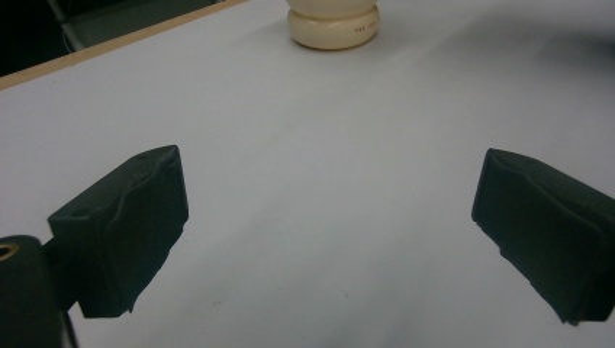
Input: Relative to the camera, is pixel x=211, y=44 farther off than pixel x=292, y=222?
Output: Yes.
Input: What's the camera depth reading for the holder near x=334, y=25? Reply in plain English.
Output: That's 31.6cm.
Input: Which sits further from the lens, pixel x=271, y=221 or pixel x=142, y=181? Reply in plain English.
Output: I think pixel x=271, y=221.
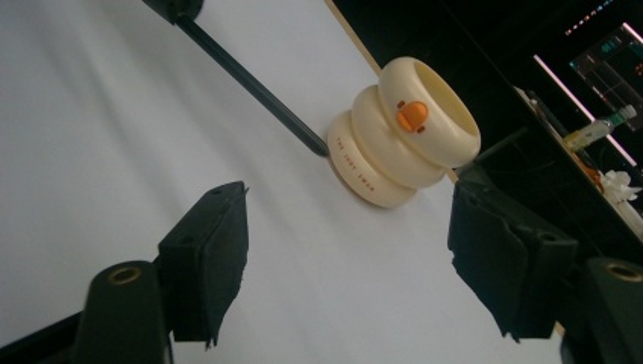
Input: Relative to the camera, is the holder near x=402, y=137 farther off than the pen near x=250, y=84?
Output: Yes.
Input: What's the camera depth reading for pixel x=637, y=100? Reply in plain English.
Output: That's 128.6cm.
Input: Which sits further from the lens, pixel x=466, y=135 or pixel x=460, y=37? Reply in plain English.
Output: I think pixel x=460, y=37.
